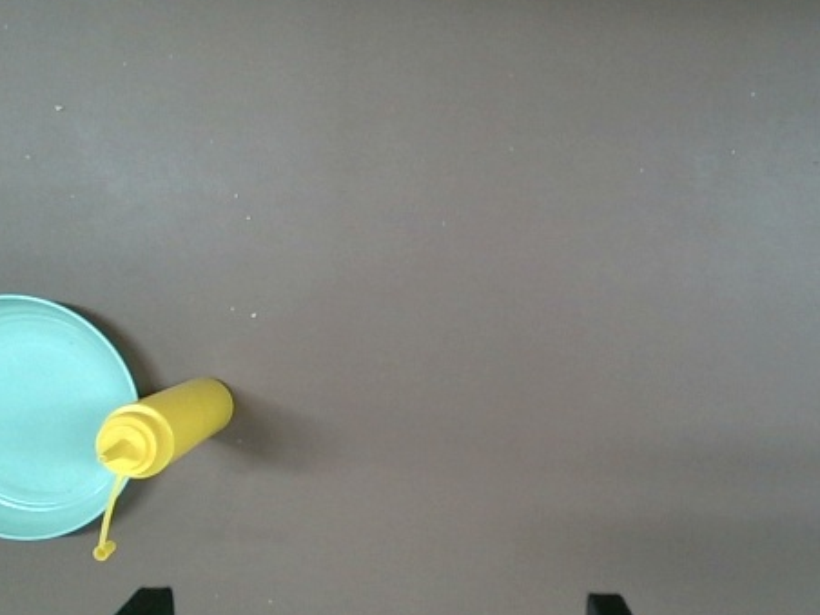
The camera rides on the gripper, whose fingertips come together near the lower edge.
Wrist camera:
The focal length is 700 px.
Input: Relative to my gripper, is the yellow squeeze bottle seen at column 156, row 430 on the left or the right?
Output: left
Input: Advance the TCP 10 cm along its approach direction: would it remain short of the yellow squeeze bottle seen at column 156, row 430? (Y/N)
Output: Y
